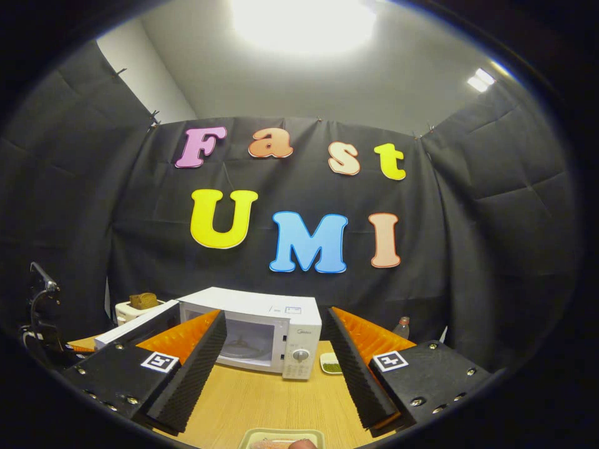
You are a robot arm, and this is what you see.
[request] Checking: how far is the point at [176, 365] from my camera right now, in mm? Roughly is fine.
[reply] about 54 mm
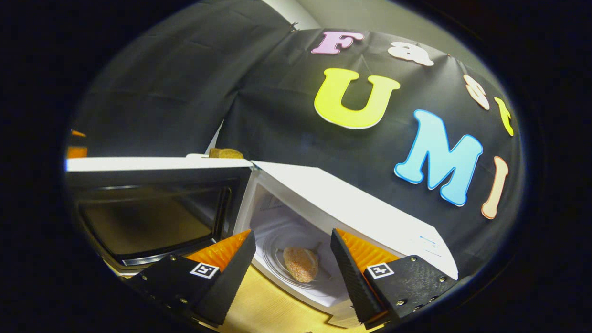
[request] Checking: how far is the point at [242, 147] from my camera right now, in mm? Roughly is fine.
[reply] about 753 mm
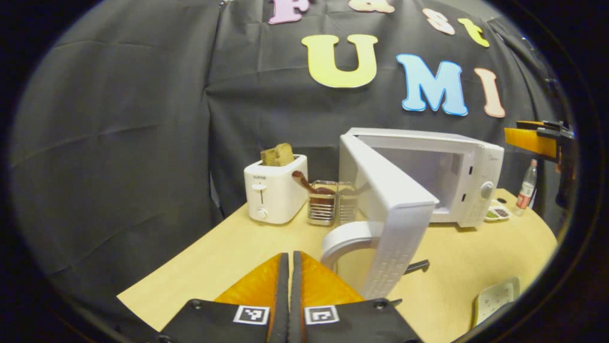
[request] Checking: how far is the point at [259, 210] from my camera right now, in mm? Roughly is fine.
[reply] about 507 mm
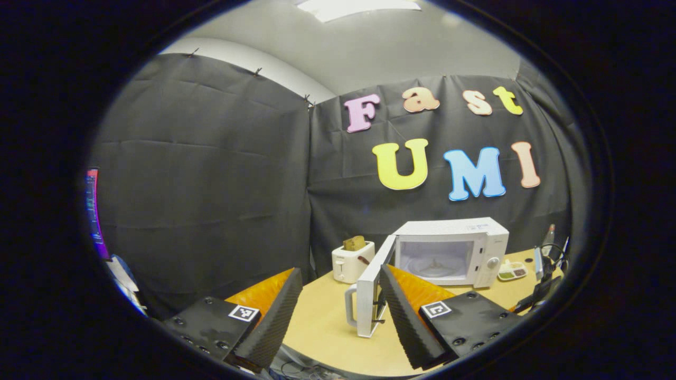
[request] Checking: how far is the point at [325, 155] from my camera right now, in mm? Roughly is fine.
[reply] about 1201 mm
